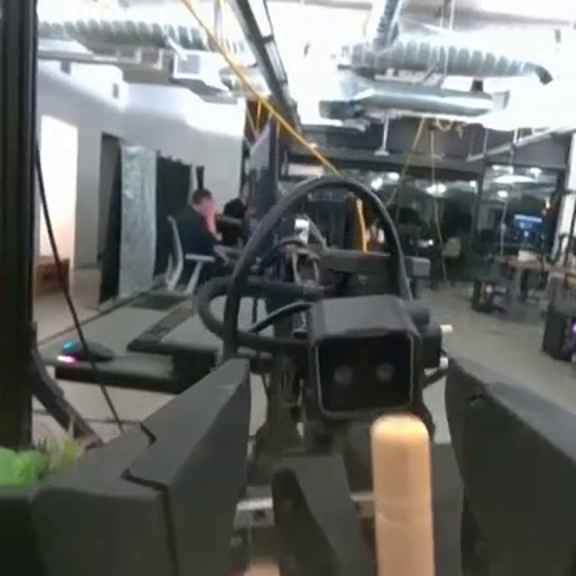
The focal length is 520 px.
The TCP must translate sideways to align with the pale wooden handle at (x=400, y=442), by 2 centimetres right.
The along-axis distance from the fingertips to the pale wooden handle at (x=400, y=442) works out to 3 centimetres.
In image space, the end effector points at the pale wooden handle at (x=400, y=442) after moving down.
